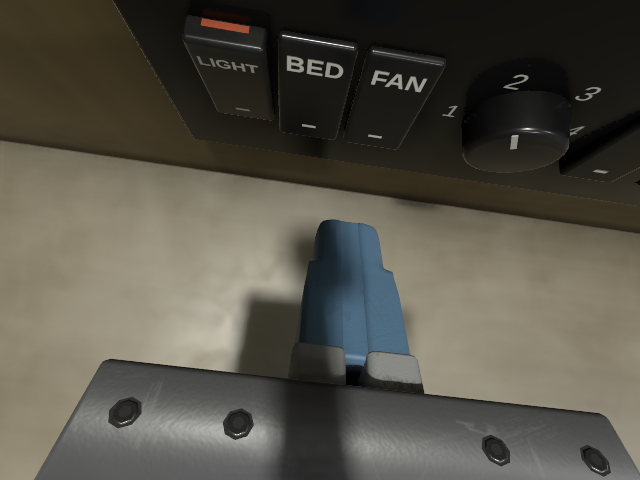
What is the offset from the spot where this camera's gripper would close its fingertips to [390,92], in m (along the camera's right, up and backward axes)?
(0.014, 0.052, 0.025)

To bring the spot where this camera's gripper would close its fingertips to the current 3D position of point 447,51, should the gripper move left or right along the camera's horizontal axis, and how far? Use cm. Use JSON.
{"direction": "right", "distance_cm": 2.6}

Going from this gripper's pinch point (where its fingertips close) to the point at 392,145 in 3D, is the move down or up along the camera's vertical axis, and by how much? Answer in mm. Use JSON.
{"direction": "up", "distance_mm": 43}

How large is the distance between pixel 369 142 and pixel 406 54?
4.1 cm

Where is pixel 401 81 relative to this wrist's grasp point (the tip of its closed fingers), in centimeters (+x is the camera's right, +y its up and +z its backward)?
(1.6, 5.3, 3.0)

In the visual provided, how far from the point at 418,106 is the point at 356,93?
0.020 metres

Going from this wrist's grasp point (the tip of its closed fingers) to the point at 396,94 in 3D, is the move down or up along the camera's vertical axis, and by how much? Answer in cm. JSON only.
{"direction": "up", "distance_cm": 5.2}

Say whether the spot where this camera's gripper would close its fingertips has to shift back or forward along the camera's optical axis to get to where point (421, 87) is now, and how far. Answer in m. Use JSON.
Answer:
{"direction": "back", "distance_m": 0.028}

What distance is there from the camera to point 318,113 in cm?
12.0

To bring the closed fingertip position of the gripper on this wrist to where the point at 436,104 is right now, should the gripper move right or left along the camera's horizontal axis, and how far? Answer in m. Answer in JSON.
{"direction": "right", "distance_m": 0.031}

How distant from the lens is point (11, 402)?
0.629 ft

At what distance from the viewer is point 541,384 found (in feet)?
0.713

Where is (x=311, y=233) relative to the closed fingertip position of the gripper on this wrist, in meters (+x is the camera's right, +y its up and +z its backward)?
(-0.012, 0.012, -0.091)

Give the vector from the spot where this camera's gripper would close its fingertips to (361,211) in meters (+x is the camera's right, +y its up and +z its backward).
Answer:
(0.019, 0.026, -0.097)

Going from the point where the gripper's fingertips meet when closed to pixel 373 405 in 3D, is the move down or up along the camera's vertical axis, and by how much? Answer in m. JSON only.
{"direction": "down", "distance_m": 0.021}

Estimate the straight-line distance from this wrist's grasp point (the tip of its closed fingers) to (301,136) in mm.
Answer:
56

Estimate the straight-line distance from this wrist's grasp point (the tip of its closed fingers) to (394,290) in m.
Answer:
0.038

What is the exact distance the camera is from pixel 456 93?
0.109m

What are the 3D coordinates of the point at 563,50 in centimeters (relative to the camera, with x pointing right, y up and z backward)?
(6.0, 4.6, -8.8)

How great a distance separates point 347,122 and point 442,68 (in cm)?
3.7
